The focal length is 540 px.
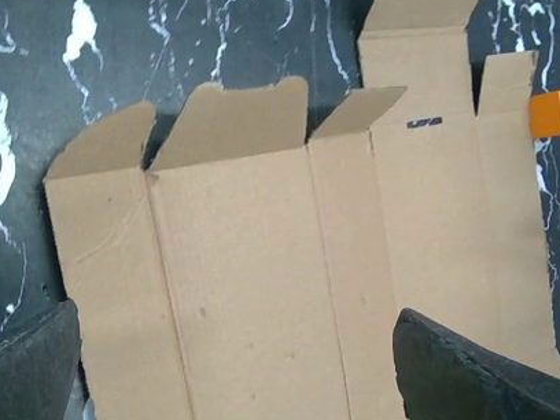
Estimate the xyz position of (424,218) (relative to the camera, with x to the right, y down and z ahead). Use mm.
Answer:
(90, 6, 346)

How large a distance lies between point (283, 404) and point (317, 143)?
0.474ft

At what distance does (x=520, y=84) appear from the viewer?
380 mm

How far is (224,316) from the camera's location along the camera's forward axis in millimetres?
273

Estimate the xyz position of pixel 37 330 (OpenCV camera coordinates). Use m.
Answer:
(-0.054, 0.027, 0.115)

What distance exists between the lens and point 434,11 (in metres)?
0.337

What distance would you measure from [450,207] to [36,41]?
260 millimetres

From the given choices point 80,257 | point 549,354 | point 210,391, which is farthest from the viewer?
point 549,354

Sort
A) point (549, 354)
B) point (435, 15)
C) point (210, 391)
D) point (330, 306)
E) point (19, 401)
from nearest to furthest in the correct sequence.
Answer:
point (19, 401)
point (210, 391)
point (330, 306)
point (435, 15)
point (549, 354)

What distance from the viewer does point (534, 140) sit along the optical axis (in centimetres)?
40.4

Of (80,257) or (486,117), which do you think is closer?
(80,257)

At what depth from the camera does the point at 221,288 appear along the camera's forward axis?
0.893ft

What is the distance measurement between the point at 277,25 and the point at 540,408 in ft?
0.836

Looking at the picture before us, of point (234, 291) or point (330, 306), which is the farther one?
point (330, 306)

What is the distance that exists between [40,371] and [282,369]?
19.0 cm

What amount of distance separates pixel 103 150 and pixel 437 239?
219 mm

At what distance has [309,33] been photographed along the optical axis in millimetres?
306

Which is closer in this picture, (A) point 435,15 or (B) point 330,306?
(B) point 330,306

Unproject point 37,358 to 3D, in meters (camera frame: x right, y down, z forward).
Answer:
(-0.054, 0.033, 0.113)

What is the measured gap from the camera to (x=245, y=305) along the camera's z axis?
0.916 ft

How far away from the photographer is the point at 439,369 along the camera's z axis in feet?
0.368

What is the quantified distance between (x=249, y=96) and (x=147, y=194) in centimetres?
6.6

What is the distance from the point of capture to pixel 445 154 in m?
0.356
